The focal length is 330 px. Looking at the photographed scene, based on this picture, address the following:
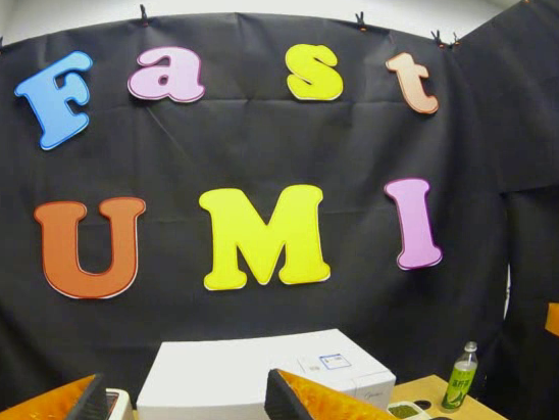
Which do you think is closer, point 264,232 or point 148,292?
point 148,292

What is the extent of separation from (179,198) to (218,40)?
1.898 ft

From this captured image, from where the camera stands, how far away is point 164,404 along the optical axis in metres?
0.33

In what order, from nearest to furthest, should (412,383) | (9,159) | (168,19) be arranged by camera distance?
(9,159), (412,383), (168,19)

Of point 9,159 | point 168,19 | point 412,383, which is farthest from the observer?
point 168,19

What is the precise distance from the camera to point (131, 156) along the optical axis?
749 millimetres

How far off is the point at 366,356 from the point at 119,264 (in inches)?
23.24

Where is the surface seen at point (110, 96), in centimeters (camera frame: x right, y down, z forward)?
(-43.2, -36.4, 75.0)

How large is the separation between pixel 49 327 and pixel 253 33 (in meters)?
1.13

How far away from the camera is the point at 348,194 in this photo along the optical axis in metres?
0.89

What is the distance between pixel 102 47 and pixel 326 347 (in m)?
1.05

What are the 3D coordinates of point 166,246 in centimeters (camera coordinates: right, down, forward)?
(-26.9, 10.0, 74.3)

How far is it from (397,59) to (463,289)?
0.87 metres

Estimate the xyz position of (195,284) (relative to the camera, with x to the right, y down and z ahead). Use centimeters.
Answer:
(-20.1, 20.7, 75.5)

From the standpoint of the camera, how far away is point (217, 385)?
1.267 ft

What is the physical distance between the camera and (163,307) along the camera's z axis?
0.72 metres

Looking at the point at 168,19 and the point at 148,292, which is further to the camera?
the point at 168,19

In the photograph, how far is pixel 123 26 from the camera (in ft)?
2.62

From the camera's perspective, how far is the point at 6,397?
0.51 meters

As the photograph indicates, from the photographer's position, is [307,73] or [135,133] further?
[307,73]

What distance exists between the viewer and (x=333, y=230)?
0.87 m

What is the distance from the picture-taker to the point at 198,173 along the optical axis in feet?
2.61

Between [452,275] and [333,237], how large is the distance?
0.44 metres
